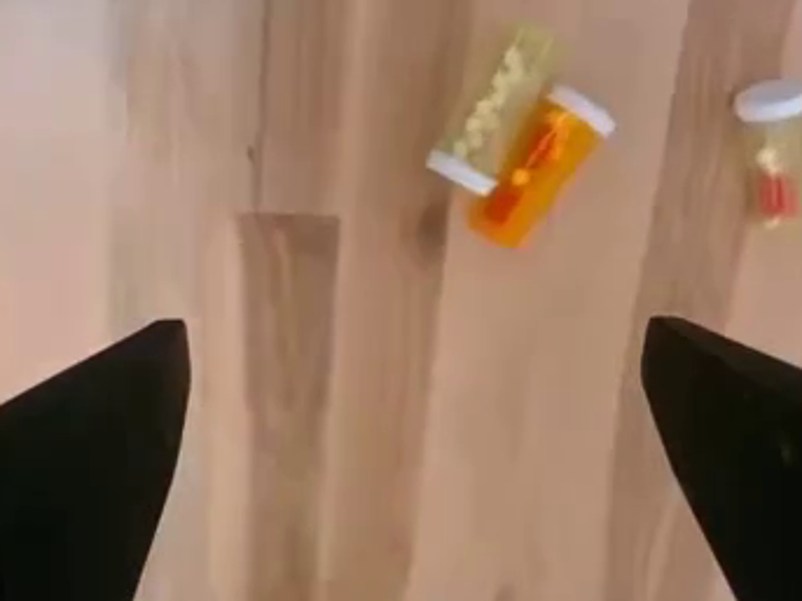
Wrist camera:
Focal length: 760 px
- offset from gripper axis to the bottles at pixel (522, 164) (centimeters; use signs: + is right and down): +5.1, +2.1
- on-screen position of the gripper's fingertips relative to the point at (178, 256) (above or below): below
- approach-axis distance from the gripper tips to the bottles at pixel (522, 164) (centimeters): 17.9
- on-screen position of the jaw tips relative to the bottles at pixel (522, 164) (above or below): below
